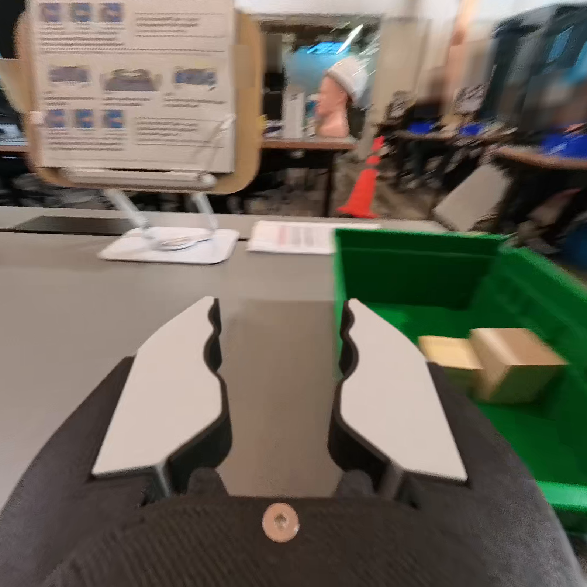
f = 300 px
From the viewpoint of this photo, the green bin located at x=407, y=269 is 0.401 m away.
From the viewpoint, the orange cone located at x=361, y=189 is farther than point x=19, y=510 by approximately 2.993 m.
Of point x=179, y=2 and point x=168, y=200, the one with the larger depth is point x=168, y=200.
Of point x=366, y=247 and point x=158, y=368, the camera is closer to point x=158, y=368.
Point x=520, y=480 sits 0.060 m from the camera.
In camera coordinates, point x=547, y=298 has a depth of 0.297 m.
